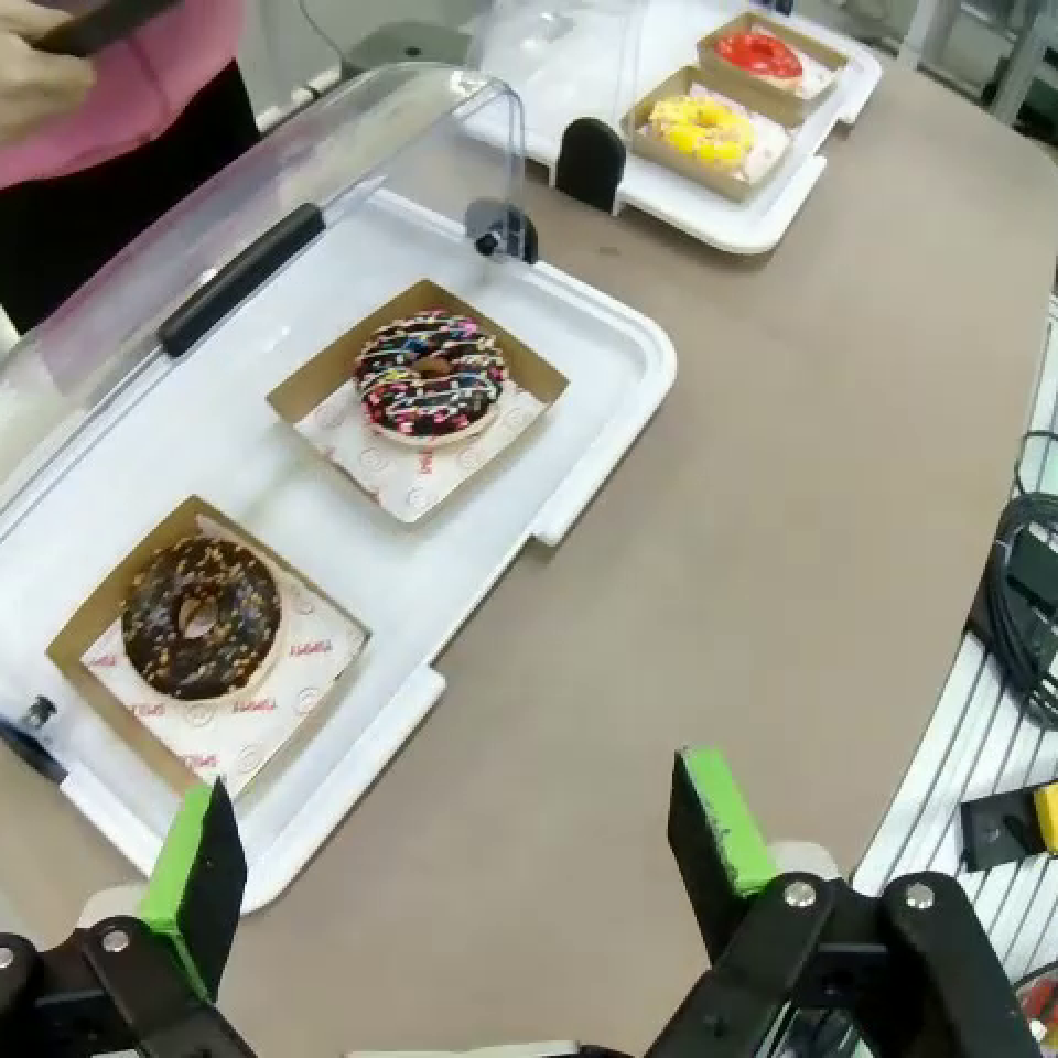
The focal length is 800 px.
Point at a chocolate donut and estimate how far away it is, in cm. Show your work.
Location: (203, 605)
Endpoints: (175, 697), (227, 540)
Span in pixels = √((227 − 175)² + (697 − 540)²) = 165 px
True span ≈ 9.2 cm
Distance = focal length × true span ÷ span in pixels = 800 × 9.2 ÷ 165 = 44.6 cm
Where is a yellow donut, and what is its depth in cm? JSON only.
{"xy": [699, 126], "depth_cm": 60.6}
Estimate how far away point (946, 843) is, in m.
0.516
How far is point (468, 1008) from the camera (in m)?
0.362
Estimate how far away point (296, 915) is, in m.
0.385
